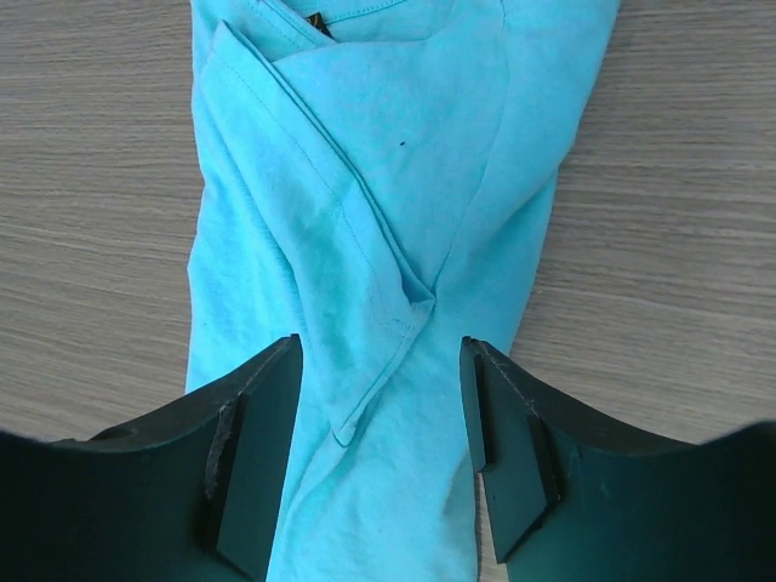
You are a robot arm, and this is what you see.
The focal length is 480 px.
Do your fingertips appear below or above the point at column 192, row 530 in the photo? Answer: Above.
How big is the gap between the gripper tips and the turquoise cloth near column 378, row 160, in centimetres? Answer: Roughly 9.1 cm.
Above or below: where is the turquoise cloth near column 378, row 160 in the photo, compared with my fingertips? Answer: Above.
